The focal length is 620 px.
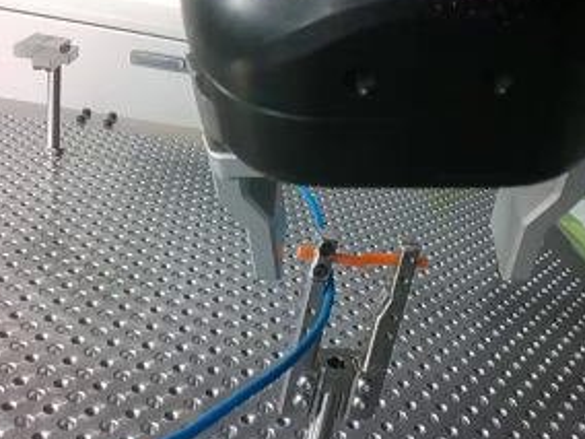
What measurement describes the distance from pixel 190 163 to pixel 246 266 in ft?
0.753

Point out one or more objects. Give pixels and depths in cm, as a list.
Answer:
- forked metal clip (388, 308): 18.5 cm

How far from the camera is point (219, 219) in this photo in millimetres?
575

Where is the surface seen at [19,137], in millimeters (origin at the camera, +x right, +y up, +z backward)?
(-280, 85, -678)

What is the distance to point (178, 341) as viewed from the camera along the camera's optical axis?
0.398 meters

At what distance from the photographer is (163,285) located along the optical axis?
0.455 m

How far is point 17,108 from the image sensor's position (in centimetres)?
76.2

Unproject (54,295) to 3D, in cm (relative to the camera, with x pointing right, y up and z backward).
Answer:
(-15.4, -5.0, -42.3)

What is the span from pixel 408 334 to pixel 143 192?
291 millimetres

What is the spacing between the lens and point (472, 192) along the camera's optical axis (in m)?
0.776

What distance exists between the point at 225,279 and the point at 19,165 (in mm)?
260

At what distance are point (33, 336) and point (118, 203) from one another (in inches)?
8.11

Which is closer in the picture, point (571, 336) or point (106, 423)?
point (106, 423)

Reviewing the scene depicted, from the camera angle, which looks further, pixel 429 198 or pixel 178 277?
pixel 429 198

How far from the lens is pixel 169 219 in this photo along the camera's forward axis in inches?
21.96

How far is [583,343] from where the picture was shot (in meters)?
0.477

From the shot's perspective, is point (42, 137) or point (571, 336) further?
point (42, 137)

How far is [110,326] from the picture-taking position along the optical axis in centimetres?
40.1
